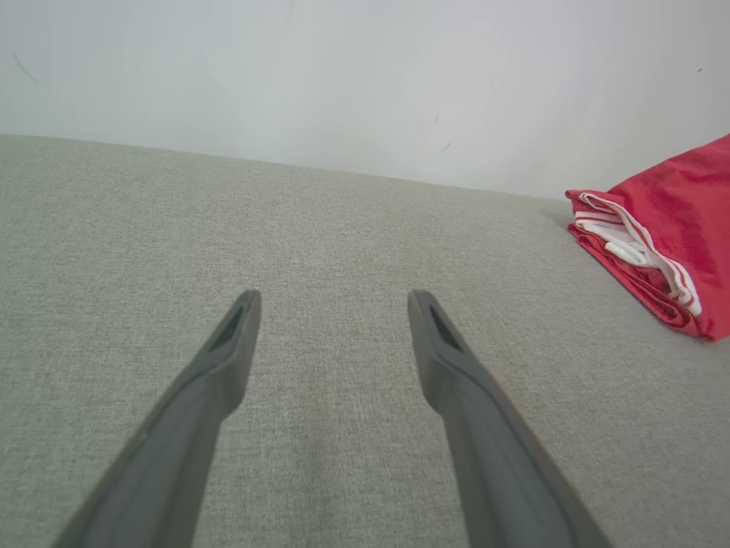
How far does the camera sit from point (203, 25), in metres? 0.396
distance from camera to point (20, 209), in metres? 0.205
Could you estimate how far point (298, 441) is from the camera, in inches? 5.8
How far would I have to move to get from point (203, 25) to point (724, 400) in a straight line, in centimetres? 57.3
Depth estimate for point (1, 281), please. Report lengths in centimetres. 16.4
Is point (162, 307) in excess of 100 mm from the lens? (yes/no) Yes.
